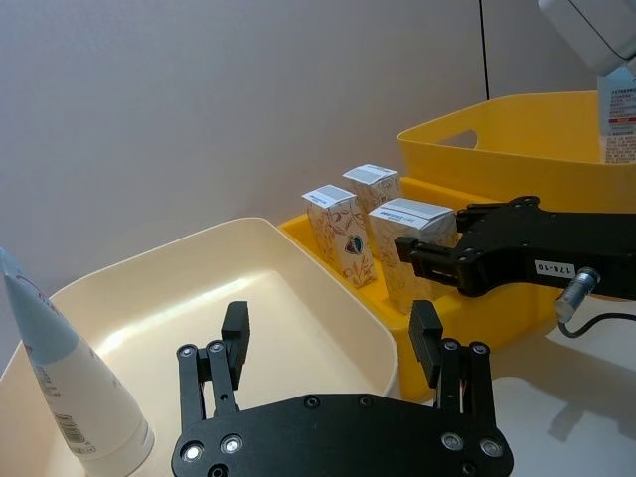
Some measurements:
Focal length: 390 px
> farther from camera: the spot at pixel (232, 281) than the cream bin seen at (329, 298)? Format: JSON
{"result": true}
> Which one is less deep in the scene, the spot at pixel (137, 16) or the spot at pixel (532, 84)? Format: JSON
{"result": "spot at pixel (137, 16)"}
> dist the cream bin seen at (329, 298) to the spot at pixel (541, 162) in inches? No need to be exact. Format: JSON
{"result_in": 8}
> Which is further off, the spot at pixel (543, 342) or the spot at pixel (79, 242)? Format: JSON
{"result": "spot at pixel (79, 242)"}
